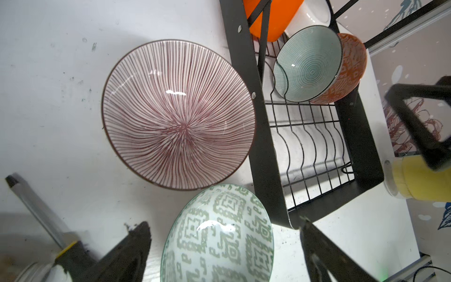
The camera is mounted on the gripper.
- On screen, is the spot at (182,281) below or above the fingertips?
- below
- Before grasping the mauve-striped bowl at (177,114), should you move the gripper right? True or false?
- false
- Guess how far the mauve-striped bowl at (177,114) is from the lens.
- 16.5 cm
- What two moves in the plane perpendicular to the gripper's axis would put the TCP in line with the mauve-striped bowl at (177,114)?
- left: 4.6 cm, up: 3.4 cm
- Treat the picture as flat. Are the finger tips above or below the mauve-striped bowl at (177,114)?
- below
